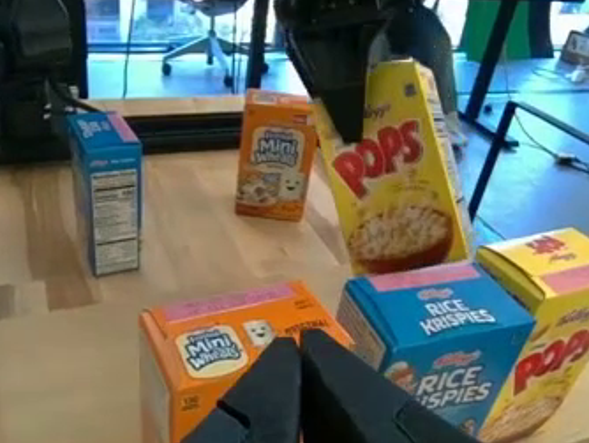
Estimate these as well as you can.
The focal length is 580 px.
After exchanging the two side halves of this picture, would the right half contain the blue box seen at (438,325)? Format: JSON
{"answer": "no"}
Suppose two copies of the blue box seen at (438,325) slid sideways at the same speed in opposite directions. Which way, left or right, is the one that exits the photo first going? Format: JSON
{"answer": "right"}
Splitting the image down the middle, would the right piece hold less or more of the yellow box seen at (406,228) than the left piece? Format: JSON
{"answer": "more"}
